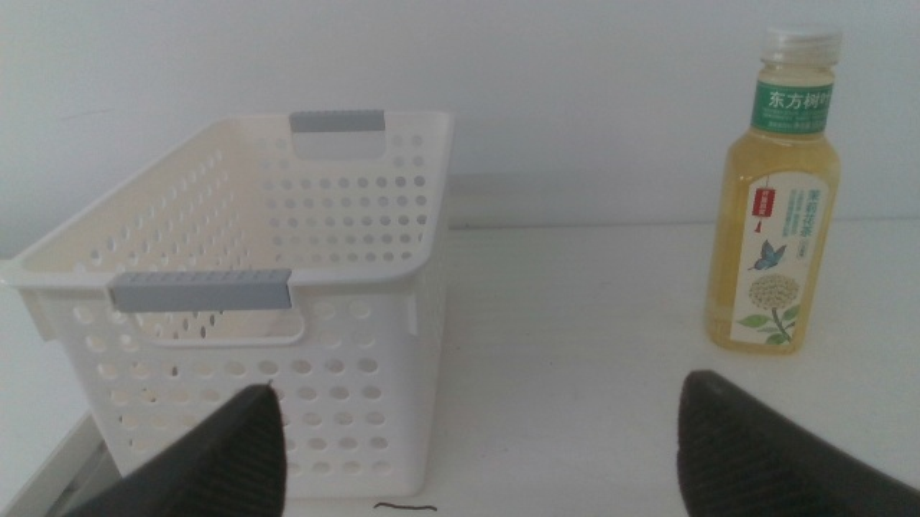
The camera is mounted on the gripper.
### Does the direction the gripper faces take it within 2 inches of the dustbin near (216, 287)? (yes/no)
No.

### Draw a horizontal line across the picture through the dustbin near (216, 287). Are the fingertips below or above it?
Below.

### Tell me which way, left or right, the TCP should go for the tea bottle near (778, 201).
Right.

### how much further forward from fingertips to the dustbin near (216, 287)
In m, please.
0.13 meters.

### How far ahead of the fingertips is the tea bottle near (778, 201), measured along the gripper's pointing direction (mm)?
273 millimeters.

